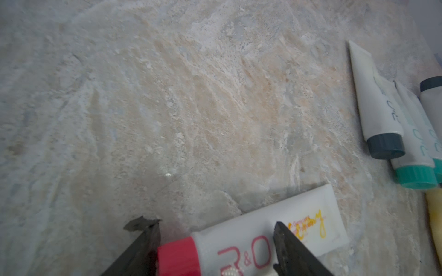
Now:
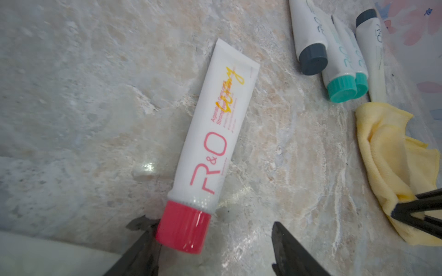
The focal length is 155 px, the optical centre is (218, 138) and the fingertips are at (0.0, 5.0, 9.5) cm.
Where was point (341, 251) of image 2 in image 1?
out of view
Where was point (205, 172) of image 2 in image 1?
out of view
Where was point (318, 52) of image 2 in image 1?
[395, 143]
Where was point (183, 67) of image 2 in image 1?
[263, 165]
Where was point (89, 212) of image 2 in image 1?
out of view
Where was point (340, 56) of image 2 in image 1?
[415, 143]
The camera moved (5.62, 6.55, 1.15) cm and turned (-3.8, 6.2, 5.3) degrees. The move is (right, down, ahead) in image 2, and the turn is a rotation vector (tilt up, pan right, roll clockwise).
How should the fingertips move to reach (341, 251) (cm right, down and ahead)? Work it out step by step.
In image 1: out of view, so can't triangulate
Depth by eye ~ 15.4 cm
Right of the camera ~ 12.3 cm
Down from the camera ~ 10.5 cm
From the fingertips = (right, down, depth) - fingertips = (12.3, 10.5, 15.4) - (0.0, 5.0, 9.5) = (12.3, 5.5, 5.9) cm
Is that point where the fingertips would close? no
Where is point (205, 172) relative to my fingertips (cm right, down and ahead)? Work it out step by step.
In image 1: out of view, so can't triangulate
Depth by eye ~ 10.1 cm
Right of the camera ~ -0.9 cm
Down from the camera ~ 2.0 cm
From the fingertips = (right, down, depth) - fingertips = (-0.9, 2.0, 10.1) - (0.0, 5.0, 9.5) = (-0.9, -3.0, 0.6) cm
Is that point where the fingertips would close? no
